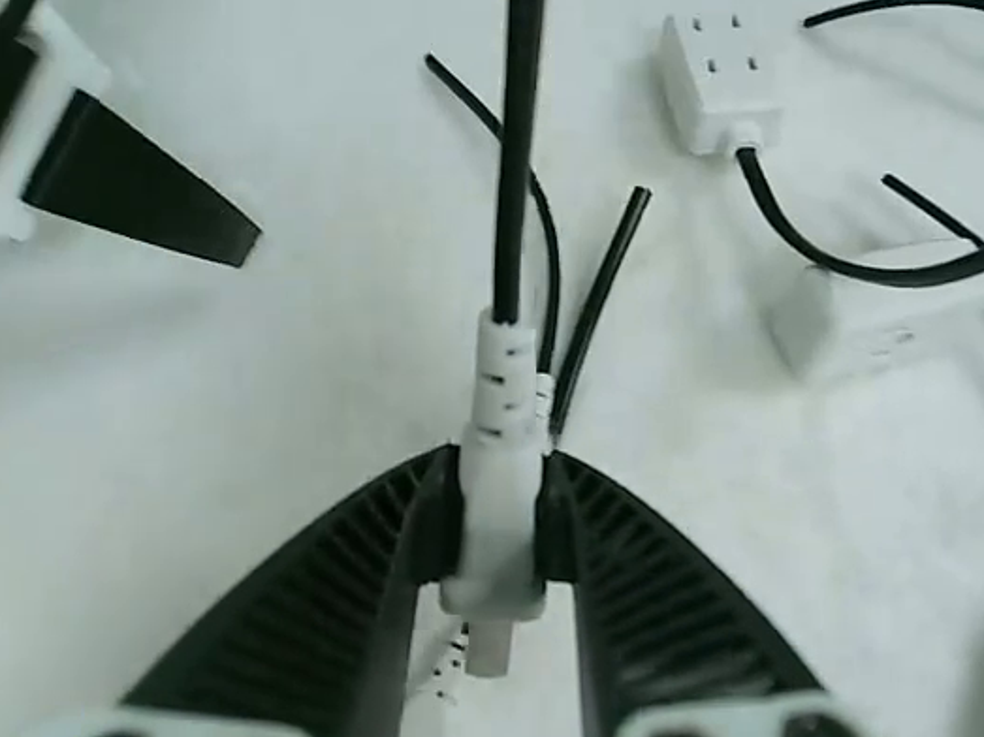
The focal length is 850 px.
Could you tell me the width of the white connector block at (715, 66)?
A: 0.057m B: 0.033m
B

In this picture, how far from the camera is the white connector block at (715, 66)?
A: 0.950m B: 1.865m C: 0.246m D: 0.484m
C

